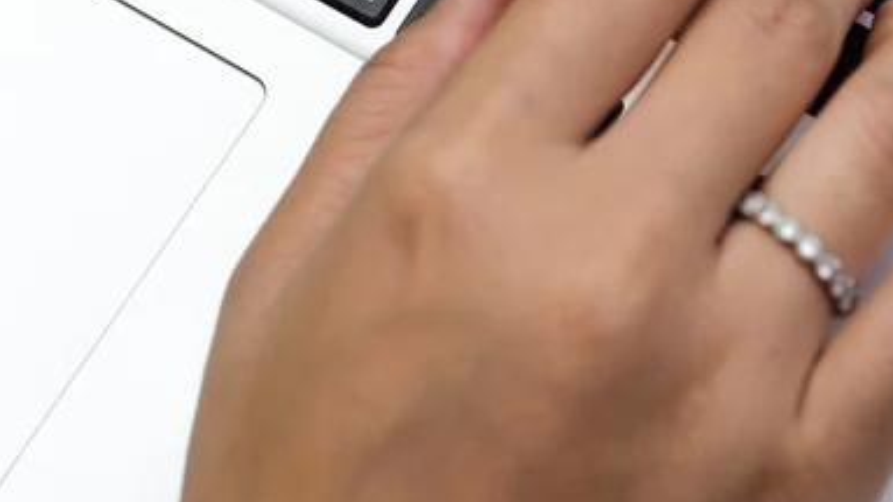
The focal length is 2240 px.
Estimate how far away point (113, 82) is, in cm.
34.1
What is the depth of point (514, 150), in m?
0.311
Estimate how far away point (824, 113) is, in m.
0.326
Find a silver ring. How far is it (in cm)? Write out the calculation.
Pixel: (803, 248)
Edge pixels: (747, 192), (856, 304)
Size in the image = √((856 − 747)² + (304 − 192)²) = 156 px
Physical size ≈ 2.2 cm
Depth = focal length × physical size / size in the image = 2240 × 2.2 / 156 = 31.6 cm
